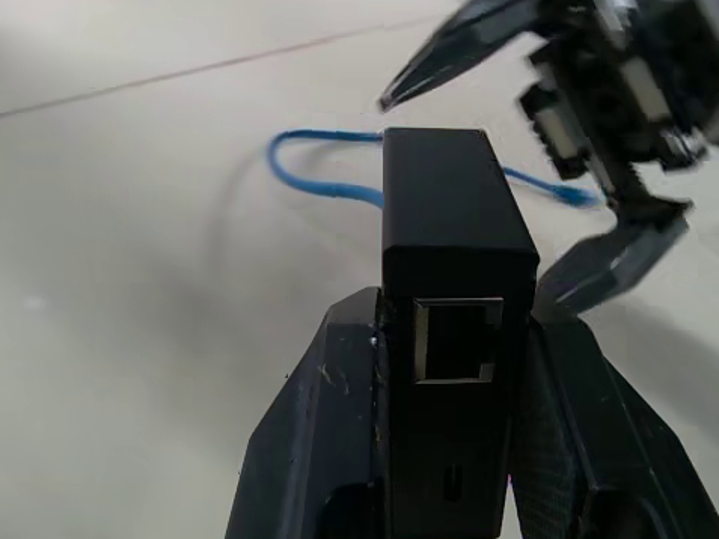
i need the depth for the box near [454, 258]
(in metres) It's roughly 0.075 m from the lens.
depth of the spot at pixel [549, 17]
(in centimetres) Roughly 17.8 cm.
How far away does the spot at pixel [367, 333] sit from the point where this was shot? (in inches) Maybe 3.0 in.
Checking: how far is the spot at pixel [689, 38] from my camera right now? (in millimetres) It's 169 mm away.
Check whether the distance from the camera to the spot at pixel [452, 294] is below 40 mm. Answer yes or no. no
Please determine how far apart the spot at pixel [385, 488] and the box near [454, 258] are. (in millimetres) Looks like 30 mm.
